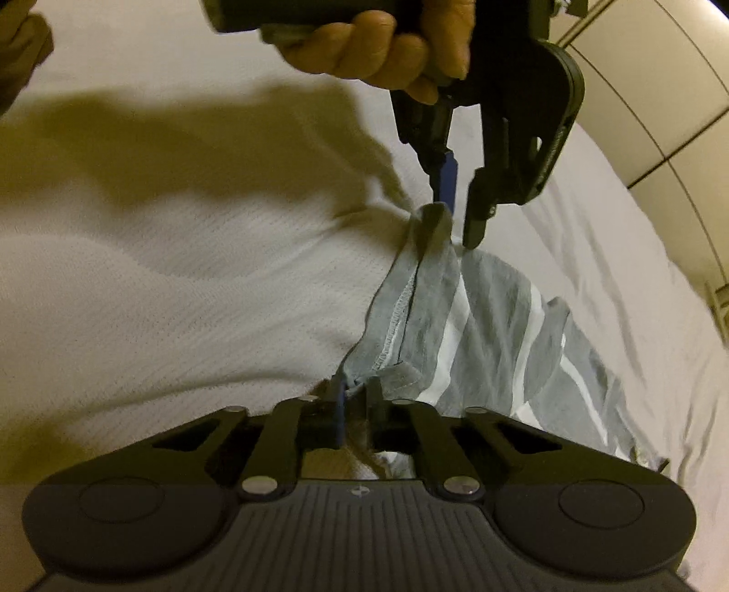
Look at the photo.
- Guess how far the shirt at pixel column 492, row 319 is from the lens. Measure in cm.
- Somewhere near 21.2 cm.
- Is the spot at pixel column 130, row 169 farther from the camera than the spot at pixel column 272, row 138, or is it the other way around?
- The spot at pixel column 272, row 138 sits farther back.
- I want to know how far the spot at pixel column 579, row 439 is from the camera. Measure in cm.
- Roughly 21.7 cm.
